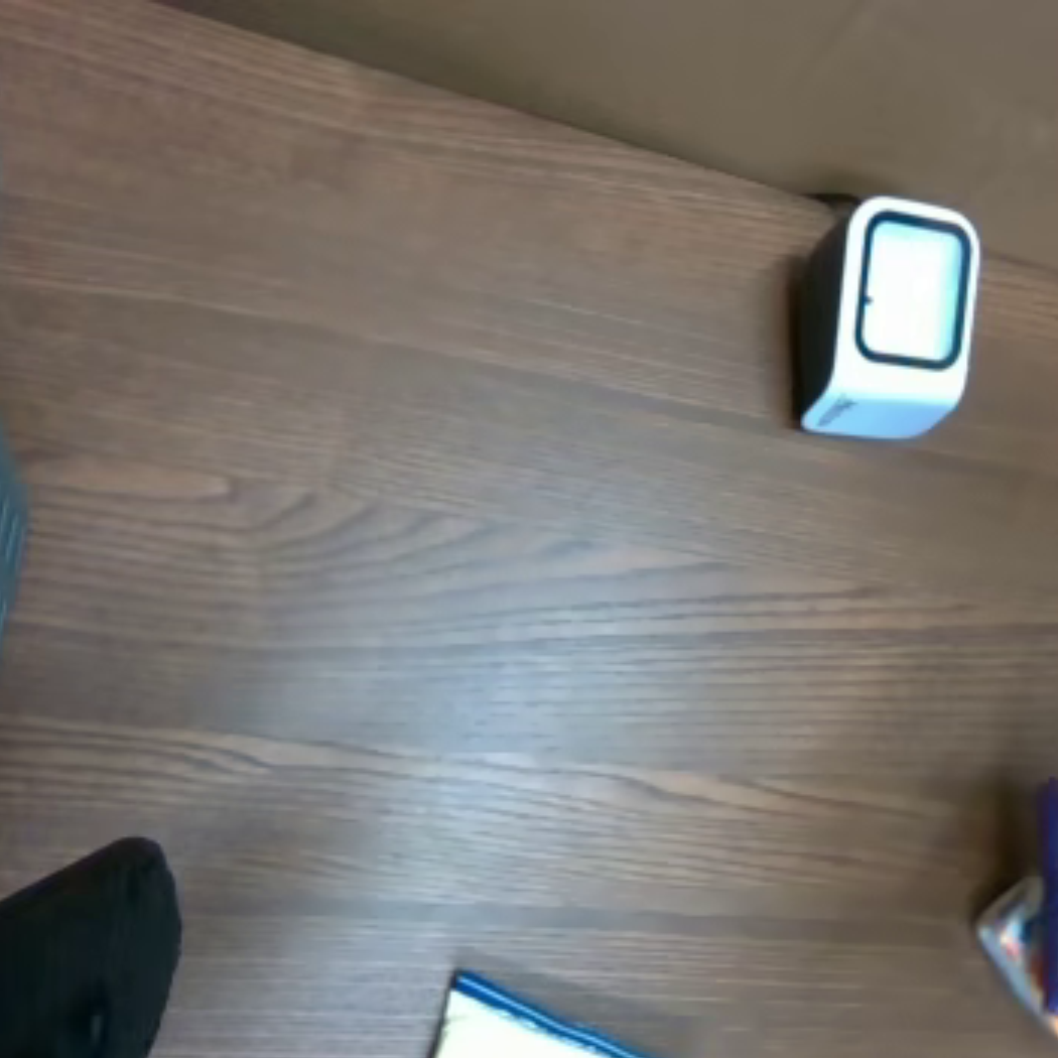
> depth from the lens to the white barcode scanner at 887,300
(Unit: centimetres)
55.5 cm, roughly.
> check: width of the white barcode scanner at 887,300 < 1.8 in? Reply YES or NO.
NO
